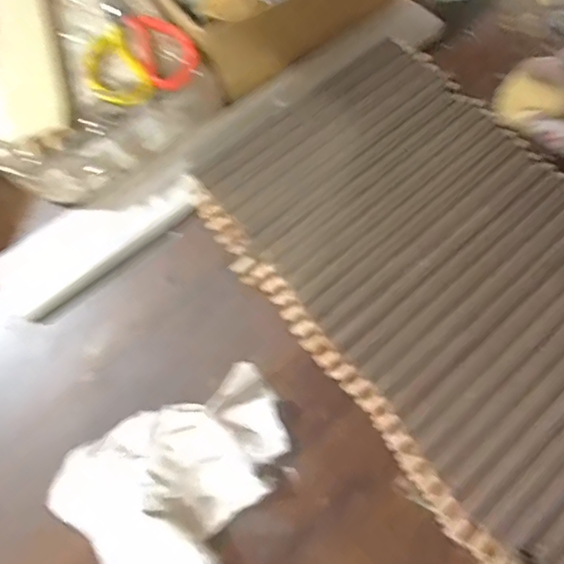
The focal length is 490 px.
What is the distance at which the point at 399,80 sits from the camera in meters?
0.497

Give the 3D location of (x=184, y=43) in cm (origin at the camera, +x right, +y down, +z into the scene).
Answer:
(-10.2, -25.3, 50.5)

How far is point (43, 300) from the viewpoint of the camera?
1.835 feet

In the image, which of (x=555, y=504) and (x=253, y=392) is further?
(x=253, y=392)

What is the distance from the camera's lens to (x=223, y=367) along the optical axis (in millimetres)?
526

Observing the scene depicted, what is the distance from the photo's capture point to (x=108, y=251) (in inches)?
22.13

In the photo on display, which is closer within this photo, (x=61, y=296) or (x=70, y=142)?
(x=70, y=142)

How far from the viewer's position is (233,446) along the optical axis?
467 millimetres

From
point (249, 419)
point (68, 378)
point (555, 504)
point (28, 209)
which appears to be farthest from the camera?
point (28, 209)

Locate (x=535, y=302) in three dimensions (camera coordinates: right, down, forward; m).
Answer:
(0.233, 0.018, 0.429)

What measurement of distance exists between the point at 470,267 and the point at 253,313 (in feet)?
0.753

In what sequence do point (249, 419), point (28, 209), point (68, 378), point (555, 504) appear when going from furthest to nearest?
point (28, 209)
point (68, 378)
point (249, 419)
point (555, 504)

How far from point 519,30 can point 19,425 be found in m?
0.723

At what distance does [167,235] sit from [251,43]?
0.241 m

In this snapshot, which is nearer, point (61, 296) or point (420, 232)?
point (420, 232)

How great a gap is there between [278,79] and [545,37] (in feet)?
1.168

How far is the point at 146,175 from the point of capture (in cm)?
57.3

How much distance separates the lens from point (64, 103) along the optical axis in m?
0.498

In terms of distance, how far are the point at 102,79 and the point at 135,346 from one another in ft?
0.898

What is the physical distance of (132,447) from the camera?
48.3 cm

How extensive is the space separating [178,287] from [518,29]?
21.12 inches

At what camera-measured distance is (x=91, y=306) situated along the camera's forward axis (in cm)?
55.0

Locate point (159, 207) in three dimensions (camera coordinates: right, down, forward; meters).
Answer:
(-0.129, -0.085, 0.554)
